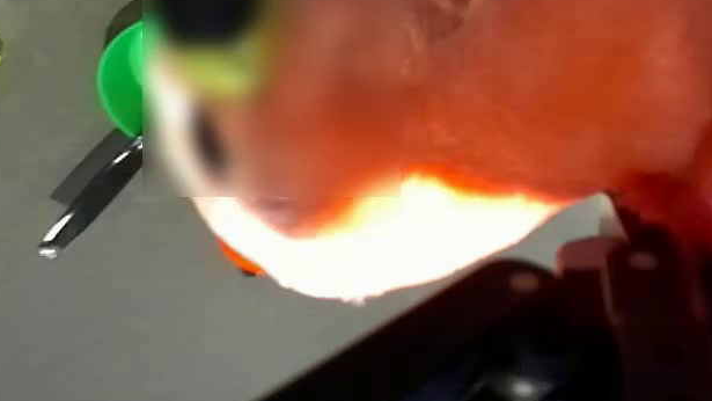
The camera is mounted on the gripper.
Input: How far off is the stuffed toy at (617, 36) from whoever took this picture in mm? Number only.
Output: 138
Input: is pixel (646, 170) more distant from the lens than pixel (688, 348)
Output: Yes
Input: Pixel (616, 8) — depth in mm? Number only.
Output: 137
